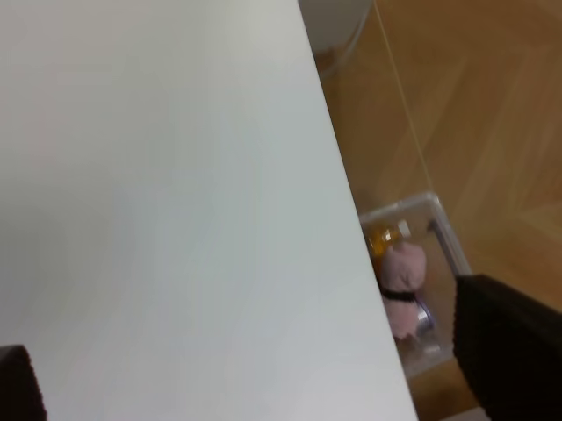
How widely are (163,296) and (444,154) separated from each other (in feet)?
3.052

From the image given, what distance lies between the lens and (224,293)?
0.359 m

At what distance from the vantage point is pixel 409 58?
1.201m

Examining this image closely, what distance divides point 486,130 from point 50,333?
106.8cm

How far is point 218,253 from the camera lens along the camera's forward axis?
1.199 ft

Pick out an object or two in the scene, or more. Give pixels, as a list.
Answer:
- clear box [408,264]

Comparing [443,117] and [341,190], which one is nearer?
[341,190]

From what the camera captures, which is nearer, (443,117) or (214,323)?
(214,323)

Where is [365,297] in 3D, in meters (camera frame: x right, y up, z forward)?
(0.061, -0.059, 0.371)

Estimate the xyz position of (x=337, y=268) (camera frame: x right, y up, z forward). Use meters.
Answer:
(0.042, -0.039, 0.373)

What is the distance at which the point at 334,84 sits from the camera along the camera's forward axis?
1.168m

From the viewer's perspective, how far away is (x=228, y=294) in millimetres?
359

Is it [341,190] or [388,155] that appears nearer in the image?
[341,190]

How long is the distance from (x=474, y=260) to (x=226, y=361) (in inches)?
34.72

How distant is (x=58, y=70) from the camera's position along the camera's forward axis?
0.385 m

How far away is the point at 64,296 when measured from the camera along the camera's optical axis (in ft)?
1.134

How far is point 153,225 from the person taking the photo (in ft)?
1.197

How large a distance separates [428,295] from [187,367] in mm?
770
